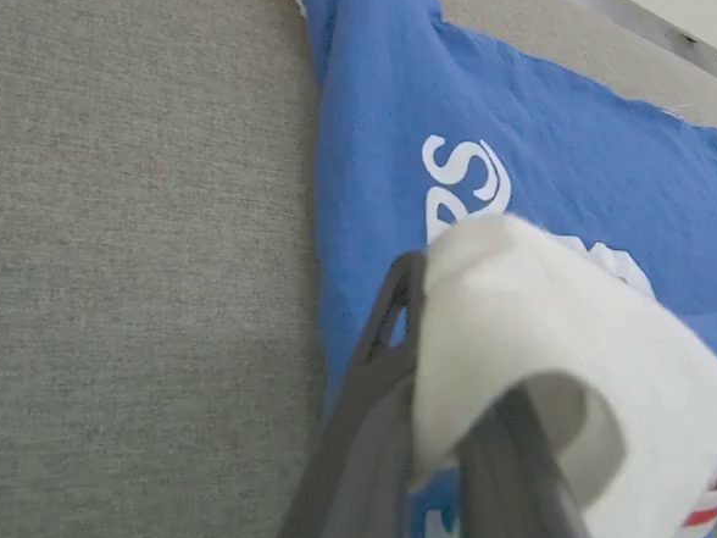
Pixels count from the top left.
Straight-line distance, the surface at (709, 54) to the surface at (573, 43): 156.8 cm.
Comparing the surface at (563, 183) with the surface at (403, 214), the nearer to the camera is the surface at (403, 214).
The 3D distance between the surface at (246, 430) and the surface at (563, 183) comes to 19.2 cm.
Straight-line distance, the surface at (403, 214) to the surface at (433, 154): 3.0 cm.
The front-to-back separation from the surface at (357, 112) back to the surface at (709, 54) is 139.8 cm.
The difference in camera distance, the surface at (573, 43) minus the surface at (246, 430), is 21.3 cm.
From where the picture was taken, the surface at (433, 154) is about 20.7 cm away.
